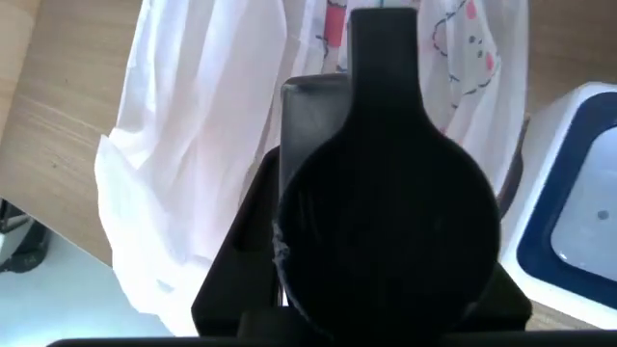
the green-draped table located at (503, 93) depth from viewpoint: not in frame
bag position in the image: (193, 144)
